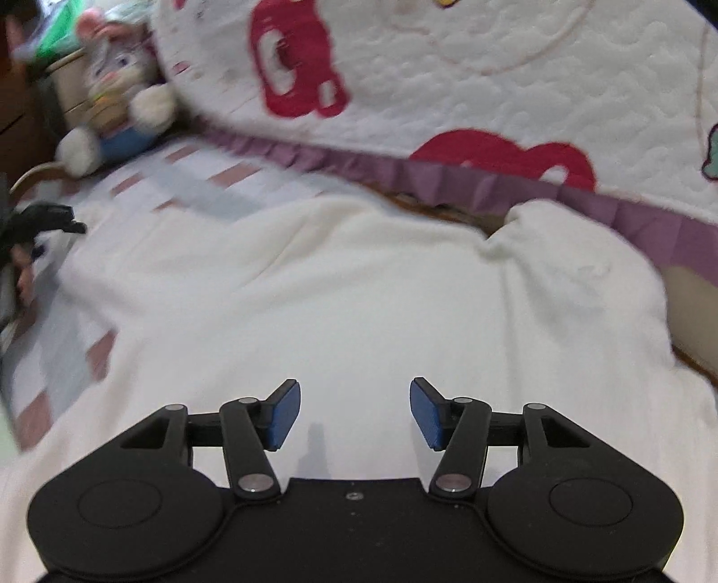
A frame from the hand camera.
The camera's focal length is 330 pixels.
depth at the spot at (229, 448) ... 6.5 centimetres
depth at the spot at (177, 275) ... 28.3 centimetres
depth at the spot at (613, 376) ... 17.8 centimetres
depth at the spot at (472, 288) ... 24.4 centimetres
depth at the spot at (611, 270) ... 20.6 centimetres
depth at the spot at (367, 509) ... 4.9 centimetres
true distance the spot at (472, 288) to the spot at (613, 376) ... 12.8 centimetres
